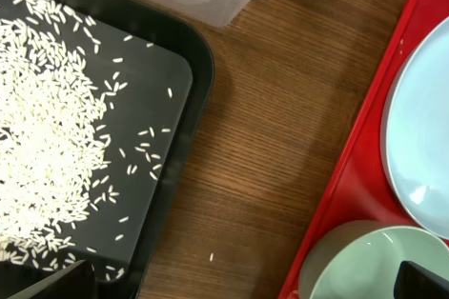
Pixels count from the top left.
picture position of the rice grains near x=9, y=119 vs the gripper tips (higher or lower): Higher
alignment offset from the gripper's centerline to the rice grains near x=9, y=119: Left: 5.6 inches, then up: 0.7 inches
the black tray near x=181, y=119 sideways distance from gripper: Left: 1.7 inches
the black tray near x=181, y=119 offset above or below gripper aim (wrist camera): Up: 0.4 inches
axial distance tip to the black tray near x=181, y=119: 5.0 inches
